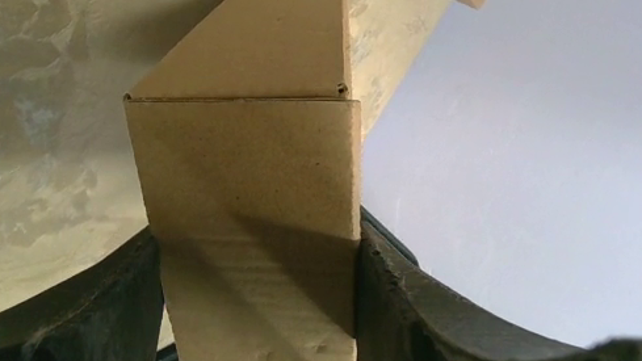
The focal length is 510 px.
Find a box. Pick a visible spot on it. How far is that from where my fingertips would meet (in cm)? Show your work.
Where the fingertips would meet: pixel (260, 229), depth: about 14.8 cm
Box: pixel (250, 205), depth: about 11.7 cm
Ahead = object depth - fingertip depth = 11.7 - 14.8 = -3.1 cm
Right of the fingertips: about -0.1 cm
Down from the fingertips: about -1.1 cm
Straight-line distance = sqrt(ahead^2 + right^2 + down^2) = sqrt((-3.1)^2 + (-0.1)^2 + (-1.1)^2) = 3.3 cm
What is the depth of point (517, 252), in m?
0.670
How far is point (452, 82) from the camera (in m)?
0.705
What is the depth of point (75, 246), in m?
0.282
